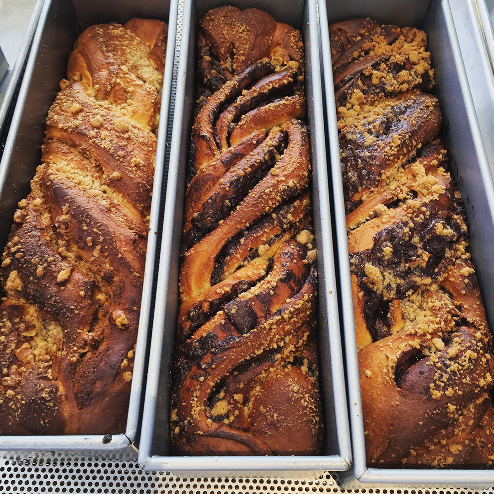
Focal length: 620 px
Using depth, how far is the golden brown dough @ (247, 249) from point (316, 307)? Roughly is fine.
Answer: 0.06 metres
I want to know how far the golden brown dough @ (247, 249) is from the camera. Roughly is fine.
Answer: 0.40 metres
How far off is point (57, 124) from whoever took this picture? Roughly is fine.
Answer: 0.44 metres
In the actual world, point (102, 405) is how far from point (57, 124)? Roughly is fine.
Answer: 0.20 metres
